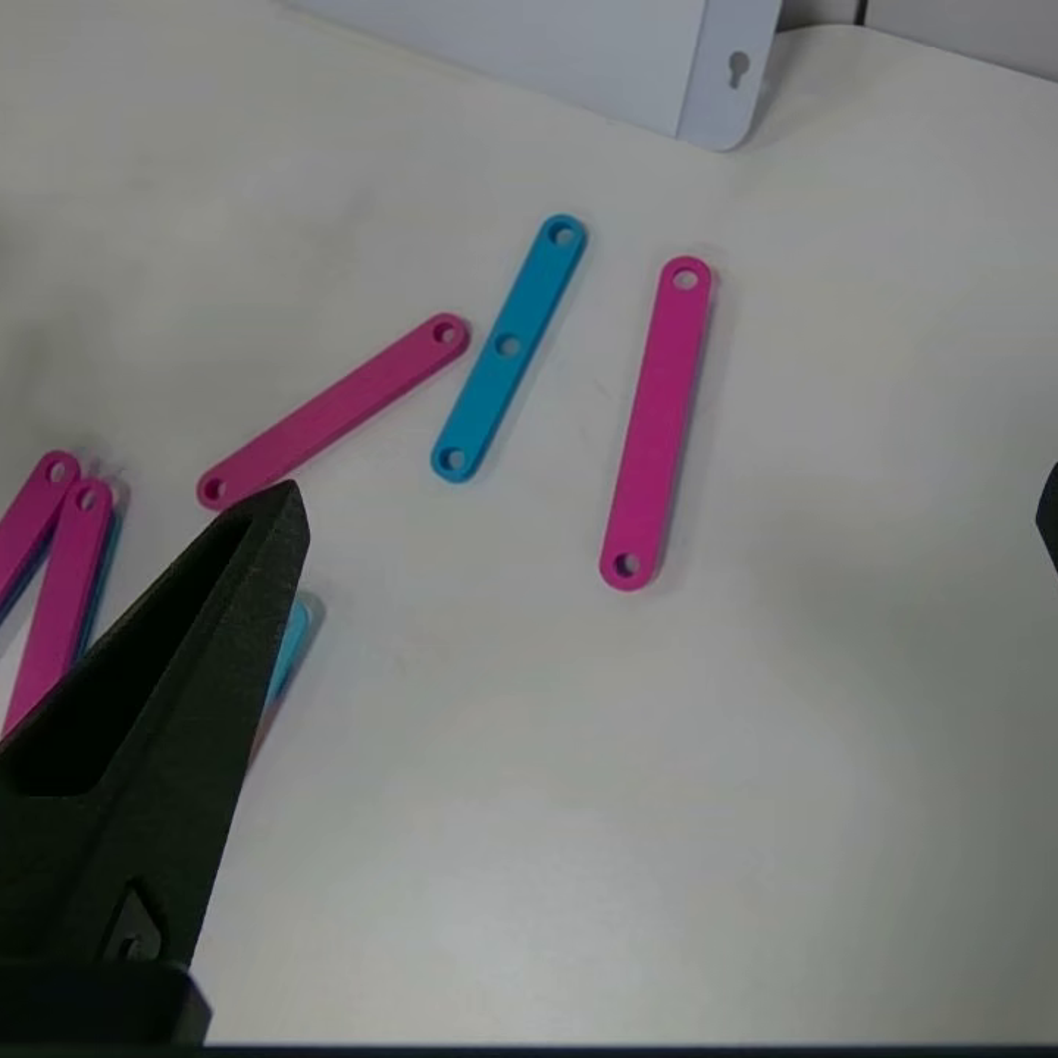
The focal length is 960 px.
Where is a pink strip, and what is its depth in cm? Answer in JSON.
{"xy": [388, 376], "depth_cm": 38.8}
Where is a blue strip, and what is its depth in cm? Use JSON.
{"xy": [557, 247], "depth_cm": 38.8}
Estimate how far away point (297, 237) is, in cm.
41.7
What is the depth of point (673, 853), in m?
0.337
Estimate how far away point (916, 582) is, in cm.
34.5
